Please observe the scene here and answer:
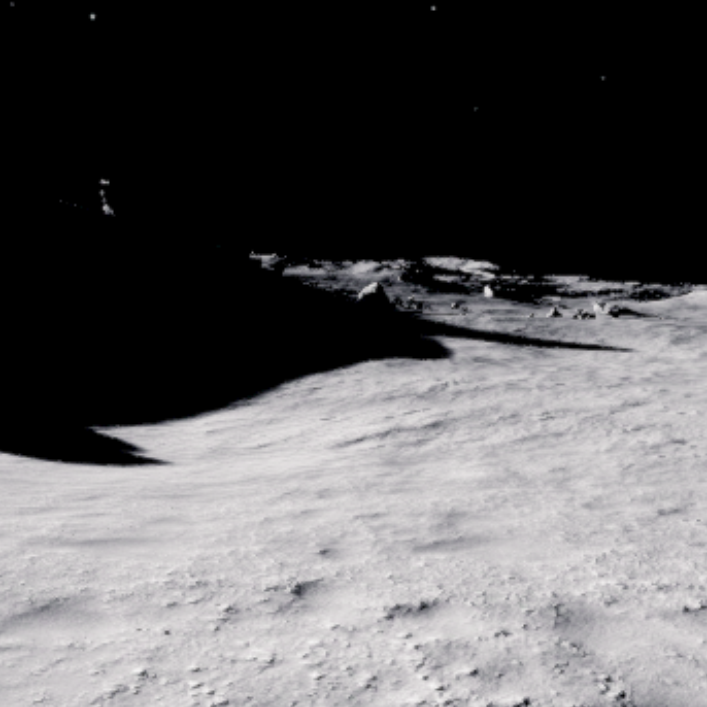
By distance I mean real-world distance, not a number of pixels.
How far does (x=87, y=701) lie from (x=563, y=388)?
29.6m

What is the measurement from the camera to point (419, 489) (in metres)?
12.0

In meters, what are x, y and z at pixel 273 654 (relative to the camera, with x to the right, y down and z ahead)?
(-0.56, 2.05, 4.32)

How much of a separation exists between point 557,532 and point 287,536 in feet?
10.8

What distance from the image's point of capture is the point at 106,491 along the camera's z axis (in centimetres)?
1210

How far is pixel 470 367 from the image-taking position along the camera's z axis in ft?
145

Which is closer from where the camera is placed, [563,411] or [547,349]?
[563,411]

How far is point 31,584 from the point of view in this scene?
5.62 meters

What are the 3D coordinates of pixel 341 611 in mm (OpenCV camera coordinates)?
(-121, 2100, 5264)

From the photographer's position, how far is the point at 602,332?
66.8m

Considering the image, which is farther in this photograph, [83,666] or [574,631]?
[574,631]

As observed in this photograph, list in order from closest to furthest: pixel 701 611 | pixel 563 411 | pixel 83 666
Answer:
pixel 83 666 < pixel 701 611 < pixel 563 411

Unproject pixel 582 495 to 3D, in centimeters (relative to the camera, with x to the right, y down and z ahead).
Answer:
(361, 235, 1114)

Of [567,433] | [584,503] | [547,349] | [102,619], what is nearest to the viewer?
[102,619]

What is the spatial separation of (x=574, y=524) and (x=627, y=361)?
44.0m

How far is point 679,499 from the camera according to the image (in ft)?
34.6

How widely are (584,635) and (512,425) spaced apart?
57.1 feet

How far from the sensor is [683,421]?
799 inches

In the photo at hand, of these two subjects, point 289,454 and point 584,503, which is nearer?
point 584,503

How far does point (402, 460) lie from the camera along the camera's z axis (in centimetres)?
1644

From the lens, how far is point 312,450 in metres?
19.9

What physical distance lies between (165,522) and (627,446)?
11.7 metres

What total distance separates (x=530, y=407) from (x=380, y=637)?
21.9 metres
